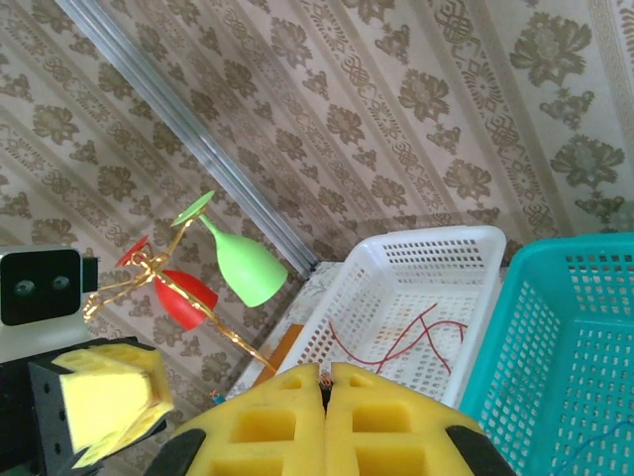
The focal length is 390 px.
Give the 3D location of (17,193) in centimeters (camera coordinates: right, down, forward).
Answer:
(-49.7, -7.2, 62.7)

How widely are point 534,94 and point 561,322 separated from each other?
10.37 inches

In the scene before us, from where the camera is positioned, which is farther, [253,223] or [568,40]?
[253,223]

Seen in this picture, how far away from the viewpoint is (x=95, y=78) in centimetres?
70.1

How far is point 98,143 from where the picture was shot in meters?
0.703

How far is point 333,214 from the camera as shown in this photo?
30.77 inches

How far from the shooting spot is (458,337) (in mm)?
538

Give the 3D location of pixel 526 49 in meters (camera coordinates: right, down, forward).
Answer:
(0.200, -0.182, 0.370)

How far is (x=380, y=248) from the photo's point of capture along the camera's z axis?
2.156 feet

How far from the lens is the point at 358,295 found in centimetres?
65.0

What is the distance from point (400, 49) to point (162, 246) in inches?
22.64

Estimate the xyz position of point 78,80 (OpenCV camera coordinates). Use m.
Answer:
(-0.432, -0.280, 0.684)

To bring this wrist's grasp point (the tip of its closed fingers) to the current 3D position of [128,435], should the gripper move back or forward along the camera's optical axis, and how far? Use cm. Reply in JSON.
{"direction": "forward", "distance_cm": 9.3}

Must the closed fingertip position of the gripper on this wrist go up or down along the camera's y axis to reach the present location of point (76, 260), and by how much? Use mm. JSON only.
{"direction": "up", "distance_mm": 22}

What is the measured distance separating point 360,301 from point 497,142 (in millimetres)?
325

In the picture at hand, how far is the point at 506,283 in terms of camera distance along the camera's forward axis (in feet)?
1.417

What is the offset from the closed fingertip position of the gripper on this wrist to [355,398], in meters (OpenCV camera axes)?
(0.005, -0.005, -0.020)

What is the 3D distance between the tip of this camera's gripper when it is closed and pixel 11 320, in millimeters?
204

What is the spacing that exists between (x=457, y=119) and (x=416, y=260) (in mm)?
239

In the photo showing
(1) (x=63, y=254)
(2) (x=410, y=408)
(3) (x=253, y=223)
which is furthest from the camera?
(3) (x=253, y=223)

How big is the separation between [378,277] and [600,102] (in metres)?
0.404

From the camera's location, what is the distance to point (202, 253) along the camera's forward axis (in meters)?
0.825

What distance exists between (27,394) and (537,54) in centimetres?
47.6

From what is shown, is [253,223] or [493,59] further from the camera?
[253,223]

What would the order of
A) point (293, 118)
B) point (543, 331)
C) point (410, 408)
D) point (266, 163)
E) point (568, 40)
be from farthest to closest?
point (266, 163)
point (293, 118)
point (543, 331)
point (568, 40)
point (410, 408)

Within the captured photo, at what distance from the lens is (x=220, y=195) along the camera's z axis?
0.852m

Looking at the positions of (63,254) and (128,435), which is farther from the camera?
(63,254)
